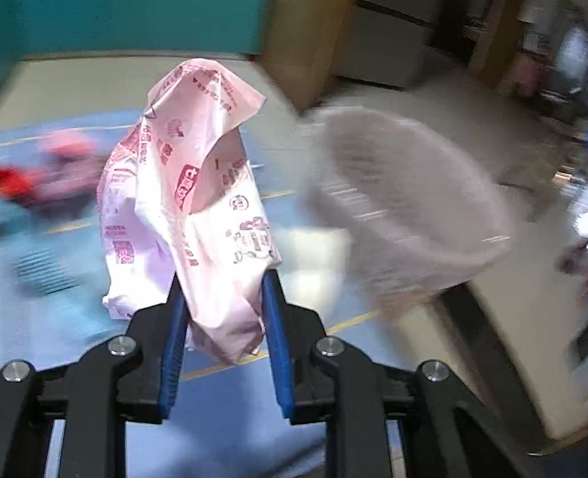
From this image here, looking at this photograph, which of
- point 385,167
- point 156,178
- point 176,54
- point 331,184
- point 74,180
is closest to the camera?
point 156,178

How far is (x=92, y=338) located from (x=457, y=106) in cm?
272.5

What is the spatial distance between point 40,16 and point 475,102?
323.0 centimetres

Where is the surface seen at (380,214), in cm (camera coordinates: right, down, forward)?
(7.9, -2.1, 31.2)

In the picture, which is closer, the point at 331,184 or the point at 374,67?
the point at 331,184

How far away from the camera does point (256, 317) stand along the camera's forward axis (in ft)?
0.38

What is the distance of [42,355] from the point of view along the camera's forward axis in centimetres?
19.0

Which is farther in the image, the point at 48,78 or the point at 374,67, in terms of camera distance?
the point at 374,67

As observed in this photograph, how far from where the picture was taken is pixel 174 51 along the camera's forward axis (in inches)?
60.72

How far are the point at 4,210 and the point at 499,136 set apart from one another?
2736 millimetres

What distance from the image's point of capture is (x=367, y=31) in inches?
66.83

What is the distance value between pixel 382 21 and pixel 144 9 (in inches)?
51.21

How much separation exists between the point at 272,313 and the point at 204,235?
0.136 ft

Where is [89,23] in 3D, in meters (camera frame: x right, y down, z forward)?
(-0.939, -1.018, 1.225)

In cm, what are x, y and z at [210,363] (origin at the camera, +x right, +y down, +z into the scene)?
(-5.5, 8.9, 23.3)

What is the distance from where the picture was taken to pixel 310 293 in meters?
0.26

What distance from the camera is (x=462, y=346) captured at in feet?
2.89

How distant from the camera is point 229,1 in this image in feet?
4.75

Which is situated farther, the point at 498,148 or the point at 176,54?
the point at 498,148

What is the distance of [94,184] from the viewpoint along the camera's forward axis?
0.887 feet

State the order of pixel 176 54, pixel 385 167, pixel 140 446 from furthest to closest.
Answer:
pixel 176 54 → pixel 385 167 → pixel 140 446

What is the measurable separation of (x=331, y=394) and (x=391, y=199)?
0.51 metres

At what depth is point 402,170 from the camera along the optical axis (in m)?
0.53
